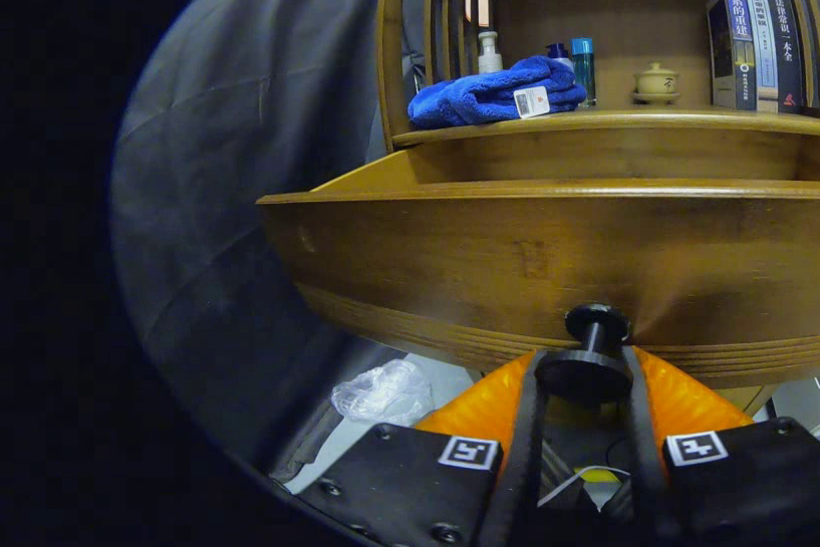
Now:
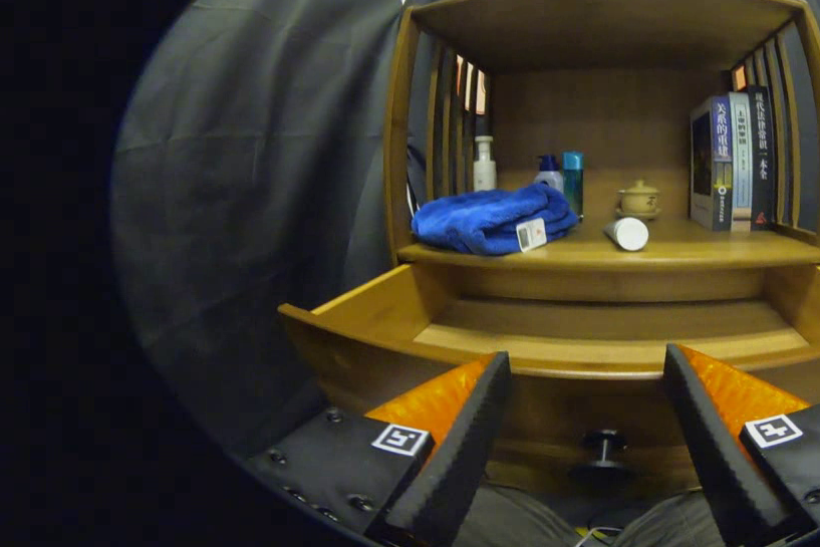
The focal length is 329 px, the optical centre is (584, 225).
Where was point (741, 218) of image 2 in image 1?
[767, 98]
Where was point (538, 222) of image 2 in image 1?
[539, 89]
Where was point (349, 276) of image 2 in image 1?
hidden
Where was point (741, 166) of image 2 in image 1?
[763, 45]
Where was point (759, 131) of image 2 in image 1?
[779, 16]
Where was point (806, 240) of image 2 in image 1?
out of view
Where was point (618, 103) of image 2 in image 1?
out of view
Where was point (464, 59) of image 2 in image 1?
out of view
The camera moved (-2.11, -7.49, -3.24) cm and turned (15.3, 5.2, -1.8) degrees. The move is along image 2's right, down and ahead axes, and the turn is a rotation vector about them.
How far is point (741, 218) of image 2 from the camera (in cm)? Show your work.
Same point in image 1: (767, 98)
Lens distortion: too large to triangulate
Estimated depth ≈ 49.9 cm
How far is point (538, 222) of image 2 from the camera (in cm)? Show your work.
Same point in image 1: (539, 89)
Lens distortion: too large to triangulate
Estimated depth ≈ 40.5 cm
